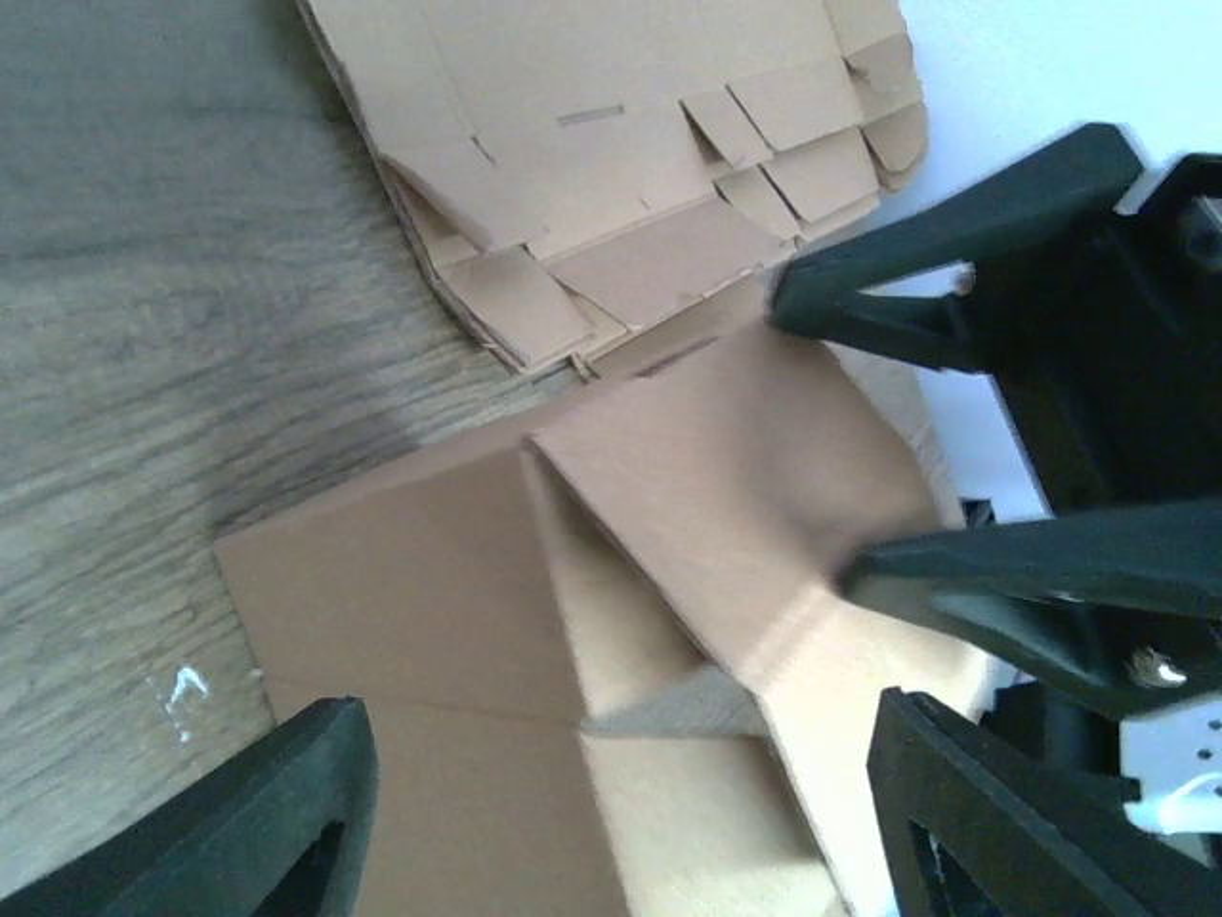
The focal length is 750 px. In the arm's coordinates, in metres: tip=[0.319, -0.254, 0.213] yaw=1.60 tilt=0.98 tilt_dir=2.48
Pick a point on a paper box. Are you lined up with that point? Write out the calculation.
Paper box: at (579, 612)
Where the gripper would land if lowered straight down: (187, 695)
Offset right in the image ≈ 0.011 m
Offset up in the image ≈ 0.017 m
Image right, in the arm's axes = (cos(yaw), sin(yaw)) = (cos(1.60), sin(1.60)) = (-0.029, 1.000)
Image up, in the arm's axes = (-sin(yaw), cos(yaw)) = (-1.000, -0.029)
Move = offset right · image right + offset up · image up = 0.011 · (-0.029, 1.000) + 0.017 · (-1.000, -0.029) = (-0.017, 0.011) m
Target = tip + move = (0.319, -0.254) + (-0.017, 0.011) = (0.302, -0.243) m
Distance to move = √((-0.017)² + 0.011²) = 0.02025 m
Lined up (within 0.02 m)? 0.02025 ≥ 0.02, so no
